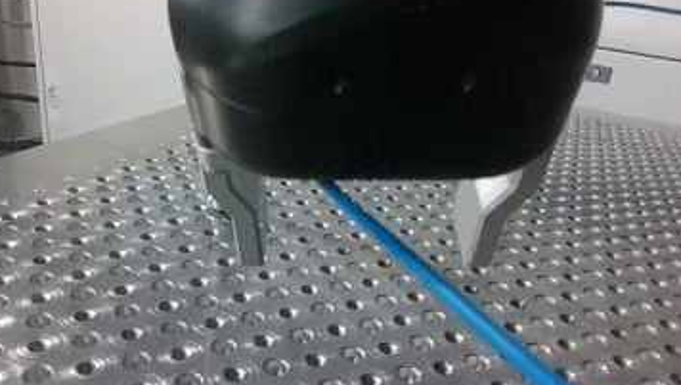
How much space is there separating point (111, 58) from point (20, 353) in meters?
1.428

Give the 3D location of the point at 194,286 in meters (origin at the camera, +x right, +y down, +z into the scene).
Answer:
(-0.058, 0.037, 0.226)

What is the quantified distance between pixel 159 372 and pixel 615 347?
170 millimetres

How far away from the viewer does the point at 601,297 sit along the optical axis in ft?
0.871

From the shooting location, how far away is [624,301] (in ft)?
0.859

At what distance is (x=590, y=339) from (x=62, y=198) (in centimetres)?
24.7

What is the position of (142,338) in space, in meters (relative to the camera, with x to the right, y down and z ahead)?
(-0.067, 0.049, 0.193)

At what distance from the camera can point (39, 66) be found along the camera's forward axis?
5.117ft

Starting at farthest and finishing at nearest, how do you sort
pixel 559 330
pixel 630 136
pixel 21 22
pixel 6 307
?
1. pixel 21 22
2. pixel 630 136
3. pixel 559 330
4. pixel 6 307

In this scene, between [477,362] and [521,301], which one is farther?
[521,301]

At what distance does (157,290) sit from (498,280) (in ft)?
0.487

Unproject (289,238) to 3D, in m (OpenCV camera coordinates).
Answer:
(-0.024, 0.022, 0.276)

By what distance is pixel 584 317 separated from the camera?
24.5cm

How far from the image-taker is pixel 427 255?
0.277 metres

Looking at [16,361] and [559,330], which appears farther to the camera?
[559,330]

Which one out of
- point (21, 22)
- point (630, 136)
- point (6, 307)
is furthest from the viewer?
point (21, 22)

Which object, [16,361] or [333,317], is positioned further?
[333,317]

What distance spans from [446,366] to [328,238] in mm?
100

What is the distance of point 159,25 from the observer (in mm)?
1389

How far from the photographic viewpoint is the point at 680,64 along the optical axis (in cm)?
103.0

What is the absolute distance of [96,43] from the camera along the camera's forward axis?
1470mm

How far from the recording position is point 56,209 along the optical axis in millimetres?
271

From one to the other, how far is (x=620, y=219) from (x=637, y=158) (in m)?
0.168
